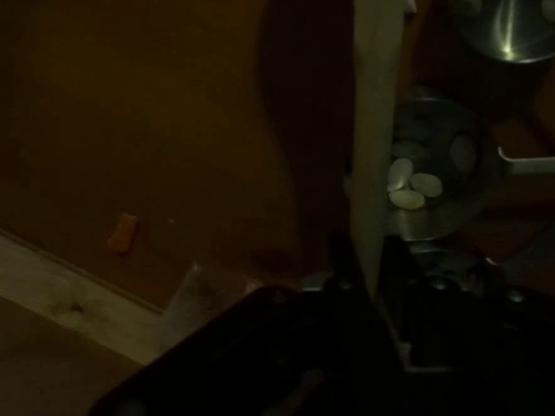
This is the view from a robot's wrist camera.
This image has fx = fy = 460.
Give me the depth of the spot at pixel 509,17.
The spot at pixel 509,17 sits about 0.191 m away.
In this photo, does the spot at pixel 408,127 lie less than 0.51 m from the point the shot was taken from? True or false?
True.
Compute the depth of the spot at pixel 512,103 in camera coordinates.
Roughly 0.219 m from the viewpoint.
Depth reading at the spot at pixel 9,70?
Estimated at 0.252 m.
So how far away from us is the spot at pixel 332,17 in this picture?
About 0.215 m.
What is the depth value of the spot at pixel 97,111?
0.255 m or so.
Report the depth value at the spot at pixel 220,174.
Looks like 0.262 m.
